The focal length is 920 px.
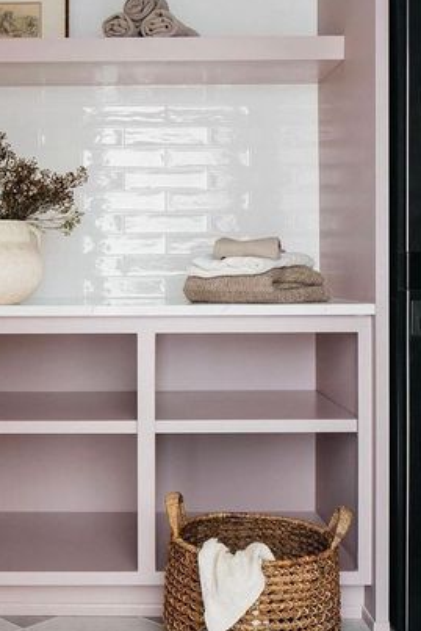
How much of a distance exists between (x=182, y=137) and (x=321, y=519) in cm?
134

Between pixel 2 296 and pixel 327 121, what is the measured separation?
1186 millimetres

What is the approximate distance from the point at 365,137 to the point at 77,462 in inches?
57.0

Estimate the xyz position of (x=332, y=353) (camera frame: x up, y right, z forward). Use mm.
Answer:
(-113, 372, 2814)

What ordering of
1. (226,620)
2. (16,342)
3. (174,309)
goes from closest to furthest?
(226,620)
(174,309)
(16,342)

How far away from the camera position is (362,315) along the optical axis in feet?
7.97

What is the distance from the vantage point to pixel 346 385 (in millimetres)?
2609

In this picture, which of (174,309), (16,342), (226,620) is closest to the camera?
(226,620)

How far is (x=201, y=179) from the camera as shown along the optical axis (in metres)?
3.09

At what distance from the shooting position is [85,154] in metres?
3.06

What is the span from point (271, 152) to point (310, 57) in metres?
0.49

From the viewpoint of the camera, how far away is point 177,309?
8.05 ft

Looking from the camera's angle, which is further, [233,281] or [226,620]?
[233,281]

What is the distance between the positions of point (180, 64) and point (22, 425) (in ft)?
3.81

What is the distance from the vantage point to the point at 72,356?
3.08 metres

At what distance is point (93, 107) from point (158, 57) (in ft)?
1.56

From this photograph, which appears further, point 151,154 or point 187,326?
point 151,154

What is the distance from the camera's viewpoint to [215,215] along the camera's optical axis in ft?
10.2

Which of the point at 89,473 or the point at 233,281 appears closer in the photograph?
the point at 233,281

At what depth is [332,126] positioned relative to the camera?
2.87 metres

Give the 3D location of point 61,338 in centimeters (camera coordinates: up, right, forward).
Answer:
(-8, -50, 307)

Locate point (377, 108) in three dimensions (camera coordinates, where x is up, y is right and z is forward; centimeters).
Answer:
(53, 43, 235)

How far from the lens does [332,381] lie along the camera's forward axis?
111 inches
